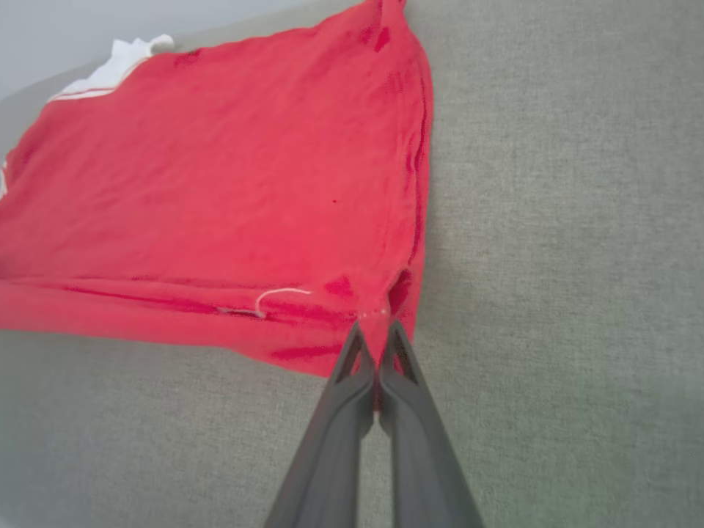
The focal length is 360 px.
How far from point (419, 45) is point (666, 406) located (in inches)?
9.61

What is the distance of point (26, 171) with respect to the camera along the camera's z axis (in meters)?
0.346

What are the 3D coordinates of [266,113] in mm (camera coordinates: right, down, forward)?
(-63, -112, 269)

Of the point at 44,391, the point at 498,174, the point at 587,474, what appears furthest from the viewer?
the point at 44,391

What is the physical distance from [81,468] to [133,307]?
0.121m

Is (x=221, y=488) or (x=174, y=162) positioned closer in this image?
(x=221, y=488)

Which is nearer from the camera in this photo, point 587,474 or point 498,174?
point 587,474

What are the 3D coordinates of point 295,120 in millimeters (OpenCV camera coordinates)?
(-40, -101, 255)

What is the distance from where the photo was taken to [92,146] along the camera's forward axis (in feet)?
1.078

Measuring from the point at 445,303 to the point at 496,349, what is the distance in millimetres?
32

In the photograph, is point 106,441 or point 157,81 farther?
point 157,81

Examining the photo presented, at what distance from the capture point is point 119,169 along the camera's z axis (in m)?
0.300

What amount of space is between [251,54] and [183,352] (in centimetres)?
24.7

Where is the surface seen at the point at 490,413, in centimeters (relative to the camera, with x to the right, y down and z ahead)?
(6.3, 6.9, 16.2)

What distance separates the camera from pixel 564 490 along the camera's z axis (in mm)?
143

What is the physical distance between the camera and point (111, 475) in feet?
0.756

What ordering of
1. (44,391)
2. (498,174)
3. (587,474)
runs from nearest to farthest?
(587,474), (498,174), (44,391)

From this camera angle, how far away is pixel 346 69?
0.843 ft

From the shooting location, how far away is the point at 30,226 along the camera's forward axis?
1.013ft

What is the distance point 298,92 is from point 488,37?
139 millimetres

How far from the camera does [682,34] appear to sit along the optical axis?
19.7 centimetres

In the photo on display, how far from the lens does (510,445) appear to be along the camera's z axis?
155 millimetres
